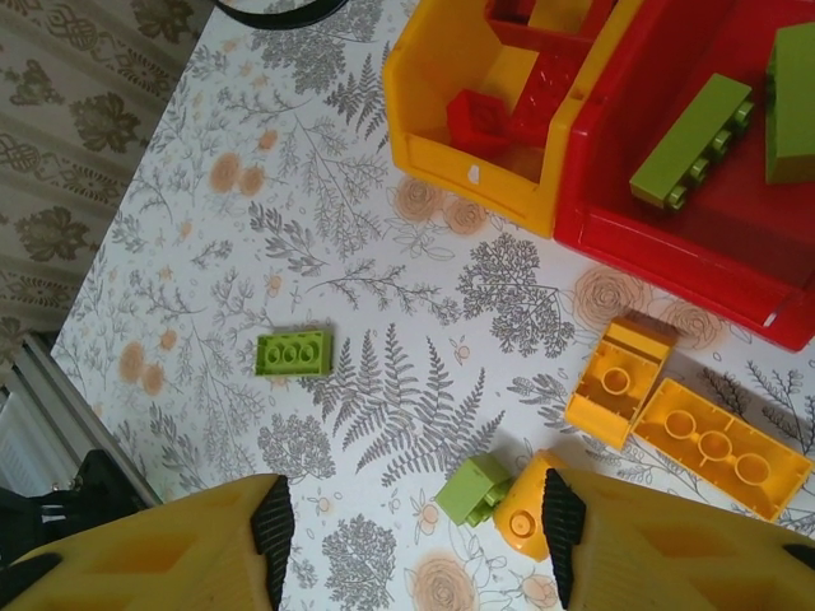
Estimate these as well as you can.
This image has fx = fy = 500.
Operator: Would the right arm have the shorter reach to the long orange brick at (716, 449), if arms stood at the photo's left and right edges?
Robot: yes
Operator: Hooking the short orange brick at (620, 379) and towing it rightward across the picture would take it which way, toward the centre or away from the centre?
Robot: away from the centre
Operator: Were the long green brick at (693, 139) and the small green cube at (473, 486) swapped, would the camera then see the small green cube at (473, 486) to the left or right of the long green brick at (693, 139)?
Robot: right
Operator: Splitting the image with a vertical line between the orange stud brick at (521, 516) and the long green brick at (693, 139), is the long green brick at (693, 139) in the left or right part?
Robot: right
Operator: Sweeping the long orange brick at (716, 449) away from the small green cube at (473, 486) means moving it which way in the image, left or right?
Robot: right
